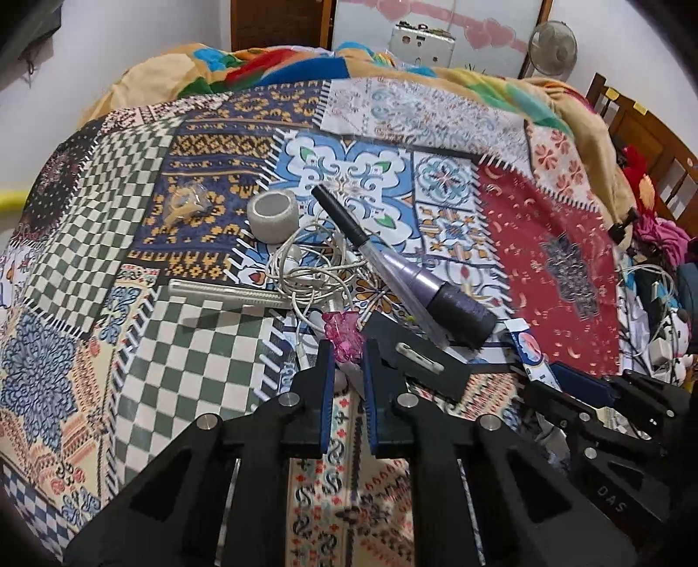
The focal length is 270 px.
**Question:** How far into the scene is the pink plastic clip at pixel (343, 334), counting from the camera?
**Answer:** 14.1 centimeters or so.

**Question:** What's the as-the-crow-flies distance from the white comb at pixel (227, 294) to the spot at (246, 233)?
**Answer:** Around 6.3 centimeters.

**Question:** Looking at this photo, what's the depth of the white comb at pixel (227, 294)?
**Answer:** I'd estimate 14.8 centimeters.

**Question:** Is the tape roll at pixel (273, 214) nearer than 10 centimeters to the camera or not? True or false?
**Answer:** False

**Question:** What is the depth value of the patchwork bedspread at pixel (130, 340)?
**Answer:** It's roughly 13.6 centimeters from the lens.

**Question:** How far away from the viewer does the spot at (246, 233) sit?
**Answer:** It's about 19.3 centimeters away.

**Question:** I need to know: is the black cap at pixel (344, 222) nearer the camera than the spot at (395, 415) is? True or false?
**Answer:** False

